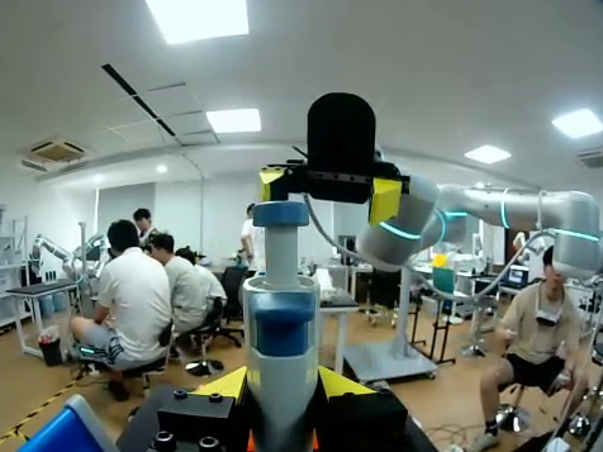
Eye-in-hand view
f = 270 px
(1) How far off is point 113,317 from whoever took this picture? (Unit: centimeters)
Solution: About 121.3 cm.
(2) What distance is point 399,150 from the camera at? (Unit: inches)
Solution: About 156.4 in.
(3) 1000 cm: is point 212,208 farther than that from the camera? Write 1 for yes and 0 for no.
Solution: 0
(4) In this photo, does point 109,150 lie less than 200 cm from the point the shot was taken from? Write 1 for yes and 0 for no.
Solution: 0
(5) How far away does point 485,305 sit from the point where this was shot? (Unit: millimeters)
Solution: About 2406 mm.
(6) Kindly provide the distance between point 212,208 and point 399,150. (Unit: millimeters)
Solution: About 3654 mm.
